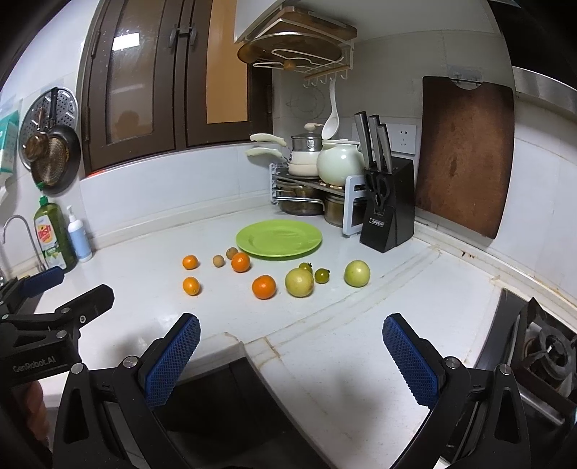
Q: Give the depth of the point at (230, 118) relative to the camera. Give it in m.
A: Estimated at 0.741 m.
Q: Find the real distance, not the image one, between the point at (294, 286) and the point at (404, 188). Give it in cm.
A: About 34.9 cm apart.
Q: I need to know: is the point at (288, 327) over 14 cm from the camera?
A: Yes
